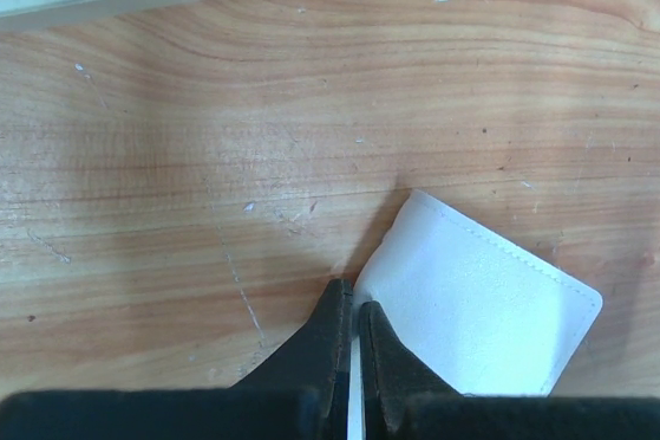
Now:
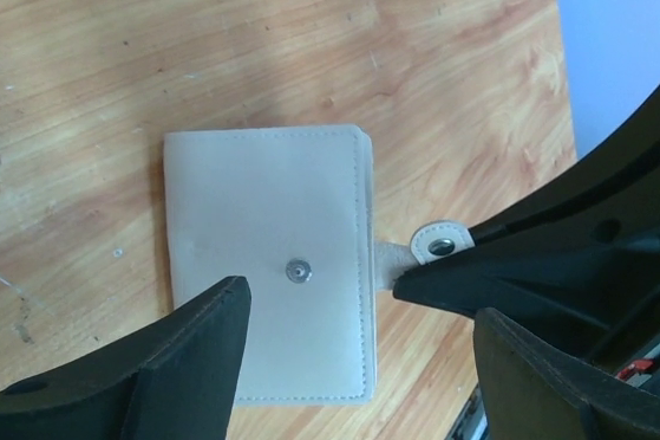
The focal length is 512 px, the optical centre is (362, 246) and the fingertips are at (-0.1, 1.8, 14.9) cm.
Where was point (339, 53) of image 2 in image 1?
out of view
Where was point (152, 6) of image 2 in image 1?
[530, 101]
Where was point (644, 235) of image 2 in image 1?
out of view
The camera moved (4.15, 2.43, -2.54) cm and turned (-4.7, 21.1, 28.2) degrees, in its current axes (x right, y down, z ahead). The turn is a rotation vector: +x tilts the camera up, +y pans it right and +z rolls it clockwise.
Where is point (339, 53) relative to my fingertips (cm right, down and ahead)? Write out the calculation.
Match in image 1: out of view, so can't triangulate
Depth by eye ≈ 27.1 cm
Right of the camera = (x - centre x) · depth / focal length = (339 - 362) · 27.1 / 512 = -1.2 cm
Down from the camera = (y - centre y) · depth / focal length = (53 - 246) · 27.1 / 512 = -10.2 cm
Offset = (right, down, depth) - fingertips = (-1.2, -10.2, 27.1) - (-0.1, 1.8, 14.9) = (-1.1, -12.0, 12.2) cm
Between the fingers? no
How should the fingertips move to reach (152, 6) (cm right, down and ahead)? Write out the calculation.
Match in image 1: (530, 101)
Lens distortion: small
Corrected for the turn = (530, 101) rotated by (4.7, -21.1, -28.2) degrees = (247, 42)
Parallax in x = 247 - 152 = 95 px
Pixels from centre = 247 - 362 = -115 px
Depth = (focal length · move right - pixels from centre · move ahead) / parallax = (512 · 4.15 - (-115) · (-2.54)) / 95 = (2124.8 - 292.1) / 95 = 1832.7 / 95 = 19.3 cm
Right of the camera = (x - centre x) · depth / focal length = (152 - 362) · 19.3 / 512 = -7.9 cm
Down from the camera = (y - centre y) · depth / focal length = (6 - 246) · 19.3 / 512 = -9.0 cm
Offset = (right, down, depth) - fingertips = (-7.9, -9.0, 19.3) - (-0.1, 1.8, 14.9) = (-7.8, -10.8, 4.4) cm
Between the fingers? no
